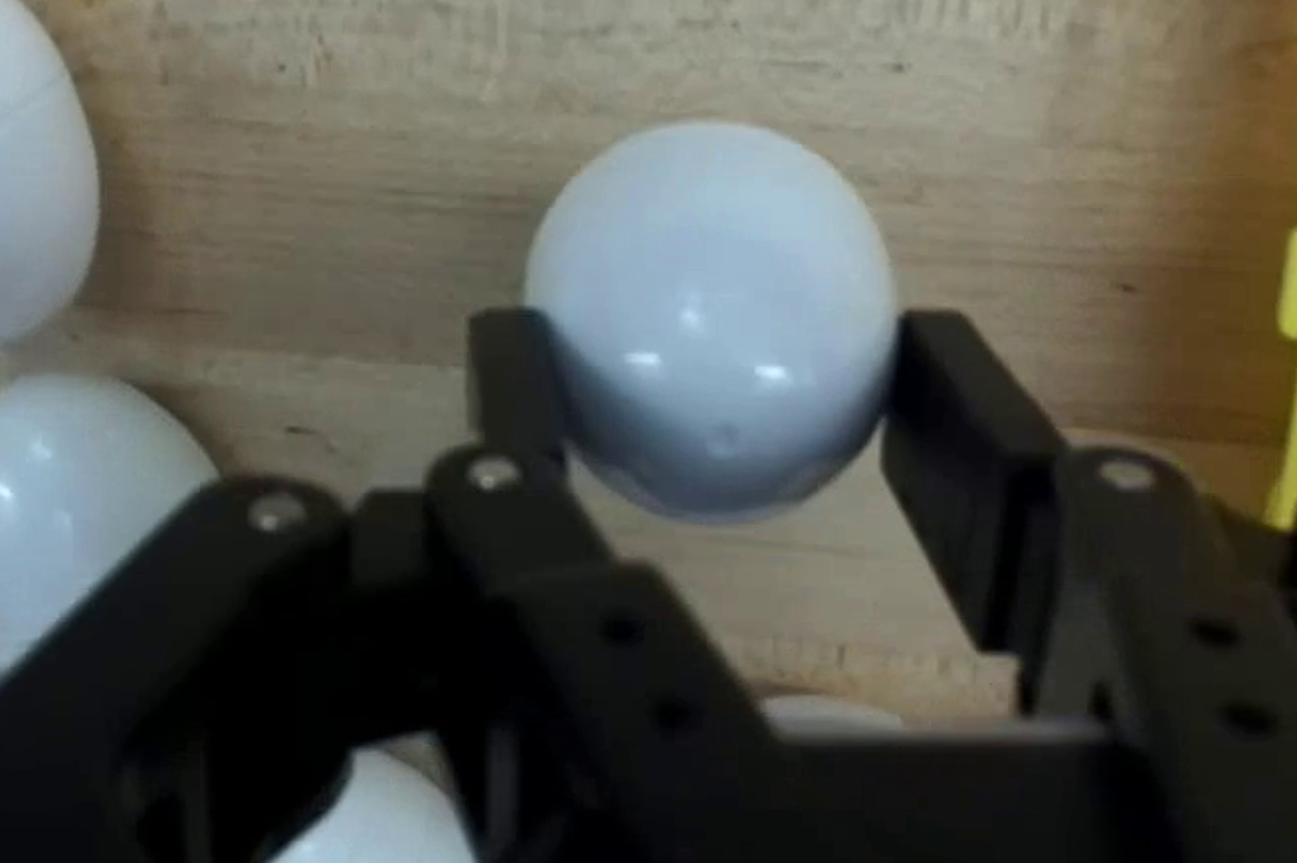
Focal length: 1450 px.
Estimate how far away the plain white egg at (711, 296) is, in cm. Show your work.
True span ≈ 4.7 cm
Endpoints: (652, 128), (786, 509)
Span in the image = √((786 − 652)² + (509 − 128)²) = 404 px
Depth = focal length × true span ÷ span in the image = 1450 × 4.7 ÷ 404 = 16.9 cm
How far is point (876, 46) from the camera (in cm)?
21.8
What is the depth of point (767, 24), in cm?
21.9
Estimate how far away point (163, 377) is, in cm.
25.6
